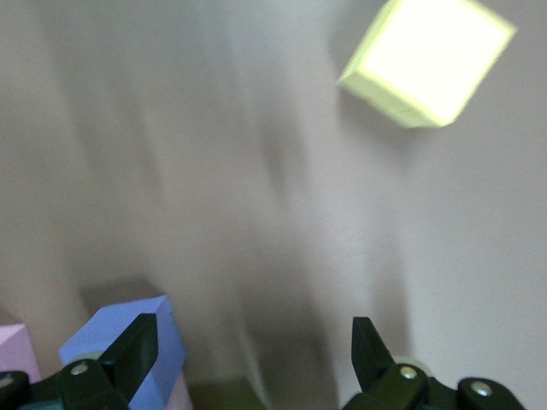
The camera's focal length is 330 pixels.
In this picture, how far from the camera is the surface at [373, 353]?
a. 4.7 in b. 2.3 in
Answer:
a
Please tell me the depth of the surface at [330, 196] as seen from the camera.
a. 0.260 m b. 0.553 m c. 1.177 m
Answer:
a
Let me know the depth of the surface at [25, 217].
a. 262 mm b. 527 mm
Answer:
a
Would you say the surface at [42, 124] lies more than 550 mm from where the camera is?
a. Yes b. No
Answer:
b
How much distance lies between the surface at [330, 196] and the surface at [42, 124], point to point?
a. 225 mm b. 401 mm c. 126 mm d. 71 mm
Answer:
a
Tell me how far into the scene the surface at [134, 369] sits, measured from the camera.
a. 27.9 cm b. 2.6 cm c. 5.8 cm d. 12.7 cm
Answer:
d
